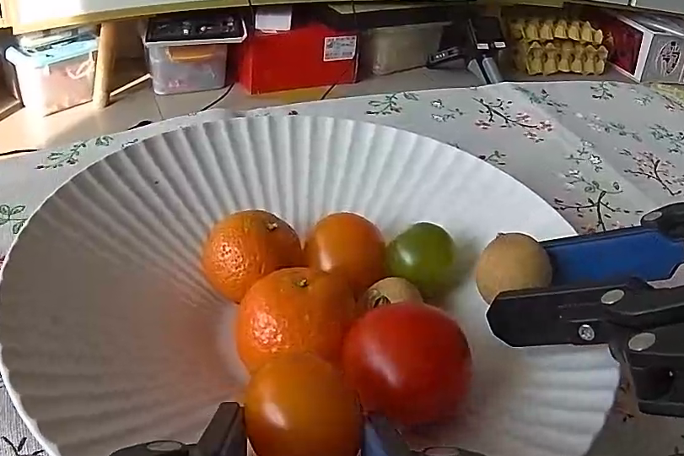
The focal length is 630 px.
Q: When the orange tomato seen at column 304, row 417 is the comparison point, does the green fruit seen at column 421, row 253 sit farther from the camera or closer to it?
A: Farther
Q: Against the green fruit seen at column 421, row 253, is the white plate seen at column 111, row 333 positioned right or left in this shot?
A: Left
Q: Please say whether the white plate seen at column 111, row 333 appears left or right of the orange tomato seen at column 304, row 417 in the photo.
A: Left
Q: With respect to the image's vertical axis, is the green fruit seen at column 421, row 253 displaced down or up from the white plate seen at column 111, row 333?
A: Up
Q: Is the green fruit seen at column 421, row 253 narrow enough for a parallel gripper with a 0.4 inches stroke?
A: No
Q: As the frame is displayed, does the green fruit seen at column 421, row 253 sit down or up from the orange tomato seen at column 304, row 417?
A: Up
